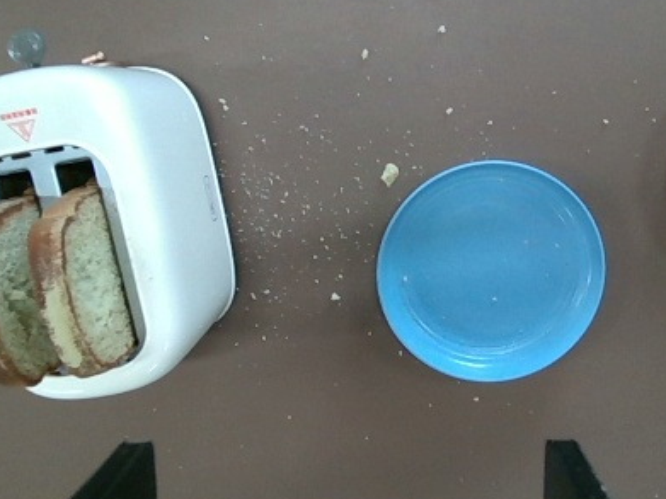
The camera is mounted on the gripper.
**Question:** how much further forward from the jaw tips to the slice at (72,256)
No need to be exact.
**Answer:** approximately 21 cm

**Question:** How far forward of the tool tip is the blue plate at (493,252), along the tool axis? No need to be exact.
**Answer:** approximately 42 cm

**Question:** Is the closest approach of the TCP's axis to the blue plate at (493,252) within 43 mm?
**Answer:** no

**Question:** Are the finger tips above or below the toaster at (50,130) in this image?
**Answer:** below

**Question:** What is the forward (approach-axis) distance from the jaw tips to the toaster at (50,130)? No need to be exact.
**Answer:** approximately 26 cm

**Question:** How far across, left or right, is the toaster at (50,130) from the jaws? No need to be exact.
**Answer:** left by 21 cm

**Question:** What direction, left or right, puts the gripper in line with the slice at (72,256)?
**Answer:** left

